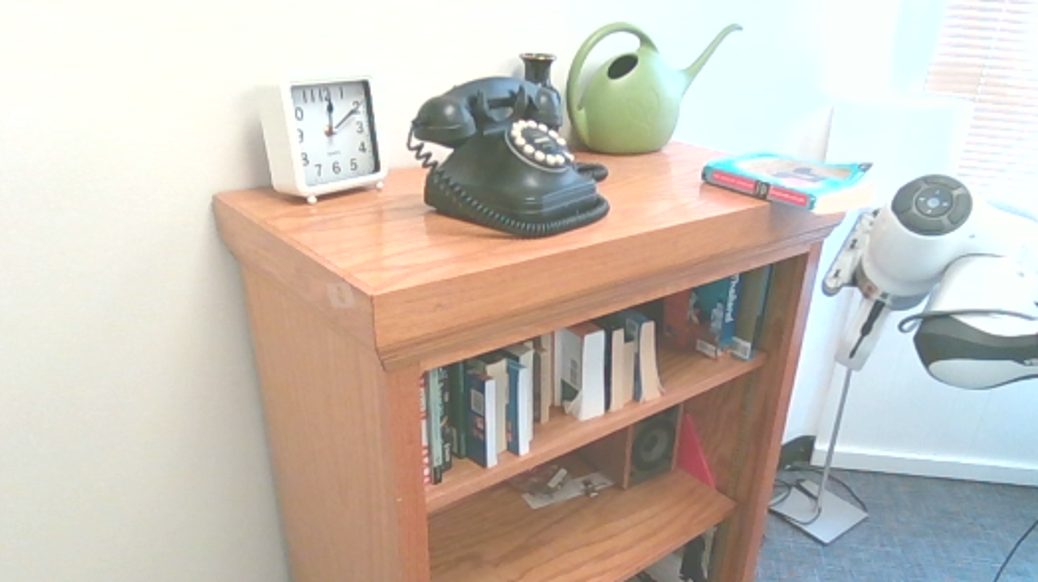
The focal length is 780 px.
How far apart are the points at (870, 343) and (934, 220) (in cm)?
19.3
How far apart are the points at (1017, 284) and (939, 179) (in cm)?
12.3
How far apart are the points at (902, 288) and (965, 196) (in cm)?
12.6
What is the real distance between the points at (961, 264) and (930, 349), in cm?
9.1
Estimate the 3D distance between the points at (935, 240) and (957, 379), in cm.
13.8
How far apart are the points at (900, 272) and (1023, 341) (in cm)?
14.2
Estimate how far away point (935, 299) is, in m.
0.78
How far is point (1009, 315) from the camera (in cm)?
73.2
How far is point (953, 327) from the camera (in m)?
0.74
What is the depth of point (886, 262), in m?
0.80
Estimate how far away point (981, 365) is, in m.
0.73
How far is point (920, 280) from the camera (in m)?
0.81
